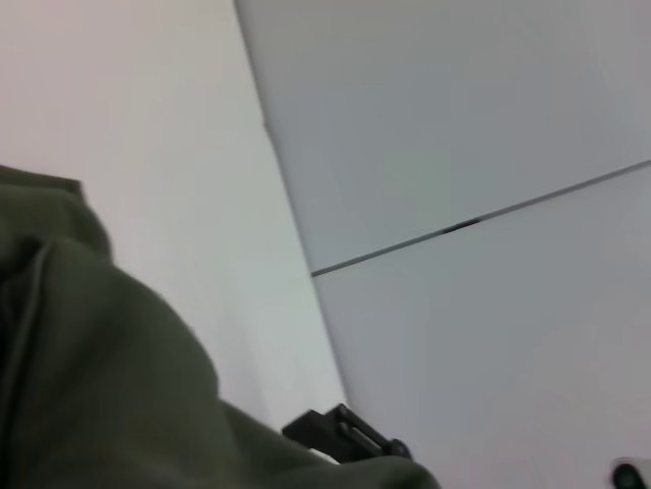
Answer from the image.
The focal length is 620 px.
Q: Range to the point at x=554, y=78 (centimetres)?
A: 66.0 cm.
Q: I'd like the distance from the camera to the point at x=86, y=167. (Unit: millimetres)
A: 311 mm.
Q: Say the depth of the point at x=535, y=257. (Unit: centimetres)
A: 65.0 cm.
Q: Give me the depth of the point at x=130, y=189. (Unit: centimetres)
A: 34.7 cm.
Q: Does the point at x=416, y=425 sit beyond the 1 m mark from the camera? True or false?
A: False.
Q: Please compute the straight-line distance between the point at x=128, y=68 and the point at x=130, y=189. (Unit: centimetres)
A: 9.8 cm.
